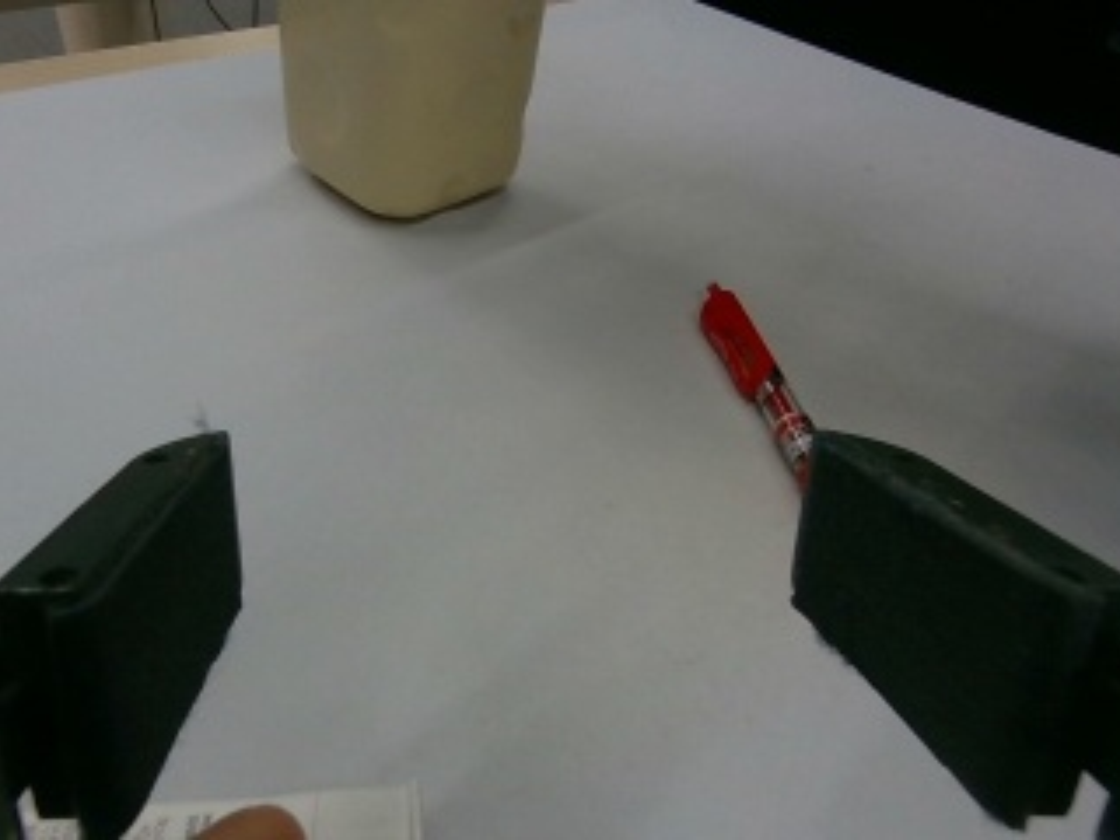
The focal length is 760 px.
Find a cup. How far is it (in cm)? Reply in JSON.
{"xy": [411, 96], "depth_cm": 27.0}
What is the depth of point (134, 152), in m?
0.343
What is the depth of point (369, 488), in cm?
21.2
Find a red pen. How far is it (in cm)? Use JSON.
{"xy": [761, 379], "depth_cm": 25.2}
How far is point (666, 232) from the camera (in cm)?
33.4
